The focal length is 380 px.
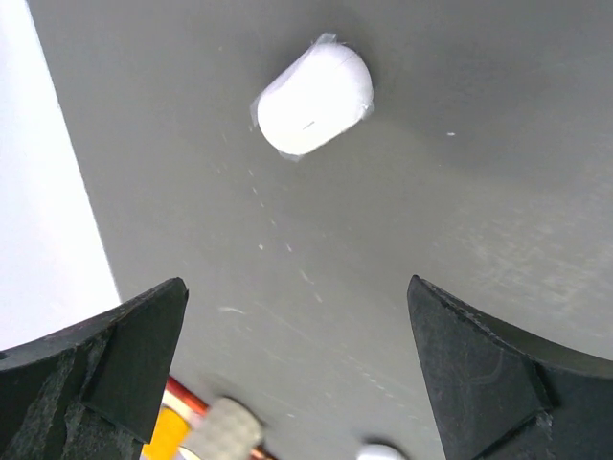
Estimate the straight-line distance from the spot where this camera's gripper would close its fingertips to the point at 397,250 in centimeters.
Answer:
10.0

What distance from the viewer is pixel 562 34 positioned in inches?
5.23

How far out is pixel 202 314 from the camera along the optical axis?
0.43 meters

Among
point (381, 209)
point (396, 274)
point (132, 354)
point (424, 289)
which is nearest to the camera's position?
point (132, 354)

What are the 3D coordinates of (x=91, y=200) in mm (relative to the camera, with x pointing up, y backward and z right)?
(36, -416, -240)

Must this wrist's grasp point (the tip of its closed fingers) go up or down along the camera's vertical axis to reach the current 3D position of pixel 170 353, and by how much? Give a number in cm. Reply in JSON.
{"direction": "down", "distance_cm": 2.2}

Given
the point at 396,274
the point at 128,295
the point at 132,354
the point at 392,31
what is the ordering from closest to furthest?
the point at 132,354 → the point at 392,31 → the point at 396,274 → the point at 128,295

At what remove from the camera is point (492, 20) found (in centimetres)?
14.1

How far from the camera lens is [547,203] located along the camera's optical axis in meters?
0.17

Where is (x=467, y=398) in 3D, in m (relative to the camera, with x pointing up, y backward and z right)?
(-0.042, -0.096, 0.042)

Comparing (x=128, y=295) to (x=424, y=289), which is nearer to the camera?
(x=424, y=289)

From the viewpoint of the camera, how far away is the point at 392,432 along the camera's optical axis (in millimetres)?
362

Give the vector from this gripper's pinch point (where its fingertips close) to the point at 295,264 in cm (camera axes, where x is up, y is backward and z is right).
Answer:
(-0.3, -14.0, -0.5)

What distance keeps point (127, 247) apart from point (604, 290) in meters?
0.44

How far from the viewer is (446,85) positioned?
0.16m

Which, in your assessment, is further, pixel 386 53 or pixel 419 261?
pixel 419 261

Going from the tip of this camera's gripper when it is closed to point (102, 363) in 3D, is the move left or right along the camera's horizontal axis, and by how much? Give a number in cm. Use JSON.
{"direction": "left", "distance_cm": 4.3}

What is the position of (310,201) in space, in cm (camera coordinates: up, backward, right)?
(2.0, -24.4, 0.3)

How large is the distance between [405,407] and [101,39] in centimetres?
37.4

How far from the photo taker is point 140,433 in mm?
106

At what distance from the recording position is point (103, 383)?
0.09 meters

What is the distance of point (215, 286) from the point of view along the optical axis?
0.38m

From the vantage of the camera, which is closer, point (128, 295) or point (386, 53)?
point (386, 53)

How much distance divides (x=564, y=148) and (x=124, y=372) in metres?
0.18

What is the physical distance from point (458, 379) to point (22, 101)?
414 millimetres

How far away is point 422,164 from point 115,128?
0.26 metres

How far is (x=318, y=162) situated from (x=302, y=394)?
11.63 inches
